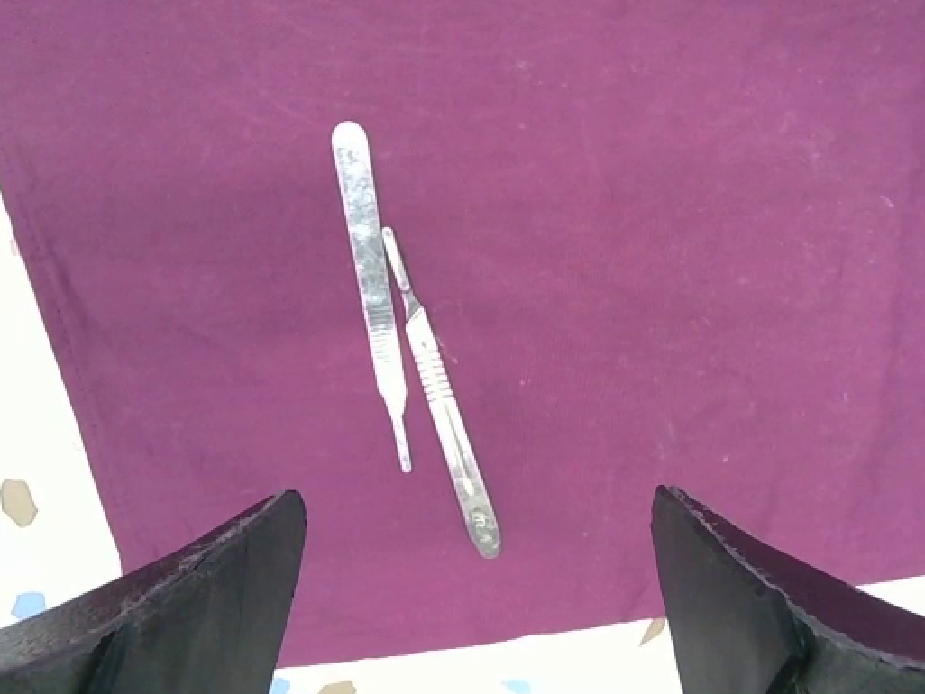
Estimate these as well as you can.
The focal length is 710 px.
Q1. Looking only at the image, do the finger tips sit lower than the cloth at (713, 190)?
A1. yes

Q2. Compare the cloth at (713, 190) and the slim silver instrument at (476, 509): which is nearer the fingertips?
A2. the slim silver instrument

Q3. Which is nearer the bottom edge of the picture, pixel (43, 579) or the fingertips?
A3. pixel (43, 579)

